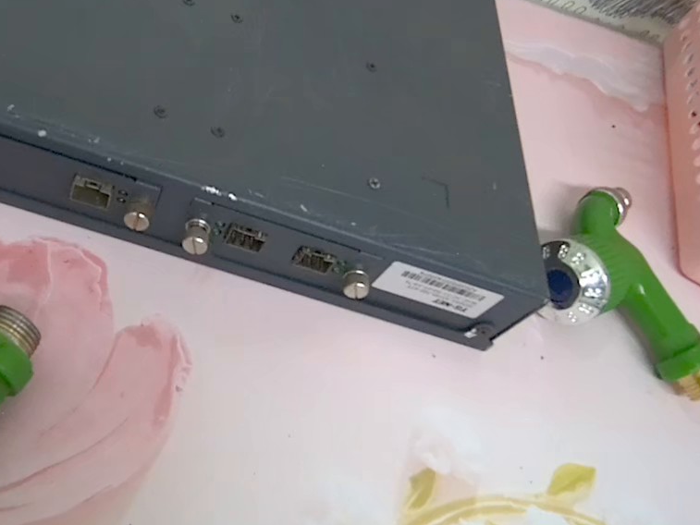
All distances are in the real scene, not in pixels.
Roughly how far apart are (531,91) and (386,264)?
0.756 feet

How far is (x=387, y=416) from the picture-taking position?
10.63 inches

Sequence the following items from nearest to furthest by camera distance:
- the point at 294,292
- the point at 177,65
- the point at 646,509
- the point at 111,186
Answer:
the point at 111,186 → the point at 177,65 → the point at 294,292 → the point at 646,509

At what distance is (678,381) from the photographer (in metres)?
0.350

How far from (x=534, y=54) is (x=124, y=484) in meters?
0.389

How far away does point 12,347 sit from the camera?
185 millimetres

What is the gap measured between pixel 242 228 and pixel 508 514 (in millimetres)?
152

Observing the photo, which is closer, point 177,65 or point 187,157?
point 187,157

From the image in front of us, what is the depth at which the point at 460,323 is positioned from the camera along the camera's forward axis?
0.967ft

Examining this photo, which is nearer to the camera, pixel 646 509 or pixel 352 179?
pixel 352 179

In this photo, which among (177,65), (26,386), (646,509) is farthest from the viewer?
(646,509)

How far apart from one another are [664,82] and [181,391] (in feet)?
1.438

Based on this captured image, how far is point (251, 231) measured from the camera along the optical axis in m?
0.246

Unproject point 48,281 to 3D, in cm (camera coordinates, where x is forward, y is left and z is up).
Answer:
(22.6, 11.9, -0.7)

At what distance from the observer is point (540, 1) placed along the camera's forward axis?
21.62 inches

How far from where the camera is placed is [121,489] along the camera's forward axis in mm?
204

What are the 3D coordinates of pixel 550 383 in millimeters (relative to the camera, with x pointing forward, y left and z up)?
(322, -88, -53)

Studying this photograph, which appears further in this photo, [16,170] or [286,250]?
[286,250]

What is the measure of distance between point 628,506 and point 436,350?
10.0cm

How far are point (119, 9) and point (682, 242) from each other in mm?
339

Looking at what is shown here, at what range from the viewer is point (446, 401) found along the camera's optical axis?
0.943ft

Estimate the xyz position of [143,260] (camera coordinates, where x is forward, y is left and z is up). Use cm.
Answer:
(25.0, 8.8, 0.1)

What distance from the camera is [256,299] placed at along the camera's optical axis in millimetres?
268
